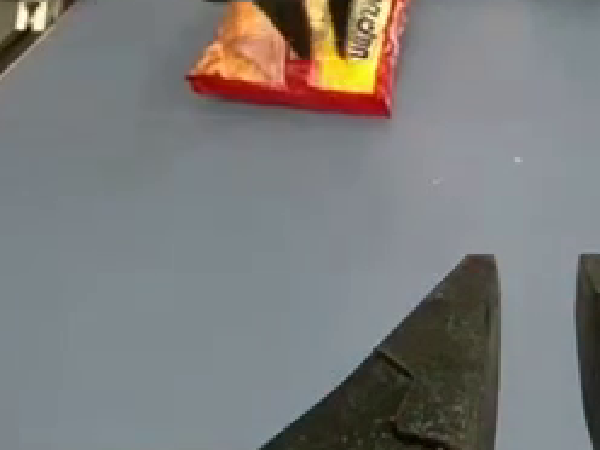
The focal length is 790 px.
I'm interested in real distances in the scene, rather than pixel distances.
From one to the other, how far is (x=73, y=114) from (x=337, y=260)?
7.74 inches

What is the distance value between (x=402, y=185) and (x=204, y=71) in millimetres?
137

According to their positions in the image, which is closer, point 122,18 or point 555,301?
point 555,301

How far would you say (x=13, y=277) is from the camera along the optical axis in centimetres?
39.1

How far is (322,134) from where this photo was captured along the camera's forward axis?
1.463ft

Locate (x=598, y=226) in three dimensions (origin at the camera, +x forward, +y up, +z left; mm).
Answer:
(369, -1, -145)

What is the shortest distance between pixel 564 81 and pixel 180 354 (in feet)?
0.90

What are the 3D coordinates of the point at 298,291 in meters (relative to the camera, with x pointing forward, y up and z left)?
(0.364, -0.029, -0.001)

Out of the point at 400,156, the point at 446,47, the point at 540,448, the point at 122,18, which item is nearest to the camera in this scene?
the point at 540,448

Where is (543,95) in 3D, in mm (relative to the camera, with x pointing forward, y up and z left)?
(451, 77, -144)

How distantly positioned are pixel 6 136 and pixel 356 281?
22.6 cm

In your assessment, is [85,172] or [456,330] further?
[85,172]

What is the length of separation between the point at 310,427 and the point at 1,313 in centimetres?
33.4

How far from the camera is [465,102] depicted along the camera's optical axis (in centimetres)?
45.5

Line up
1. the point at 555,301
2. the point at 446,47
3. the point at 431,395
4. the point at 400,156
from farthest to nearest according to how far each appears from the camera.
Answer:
the point at 446,47, the point at 400,156, the point at 555,301, the point at 431,395

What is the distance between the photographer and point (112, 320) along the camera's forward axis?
14.36 inches

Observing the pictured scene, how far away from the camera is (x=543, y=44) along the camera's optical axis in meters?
0.49

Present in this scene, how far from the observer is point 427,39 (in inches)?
20.05

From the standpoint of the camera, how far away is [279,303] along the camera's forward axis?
0.36m

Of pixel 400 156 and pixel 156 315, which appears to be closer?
pixel 156 315

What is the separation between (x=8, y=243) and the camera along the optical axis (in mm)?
409

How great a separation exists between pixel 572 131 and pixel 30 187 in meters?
0.29

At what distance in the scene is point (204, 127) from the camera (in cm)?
46.1
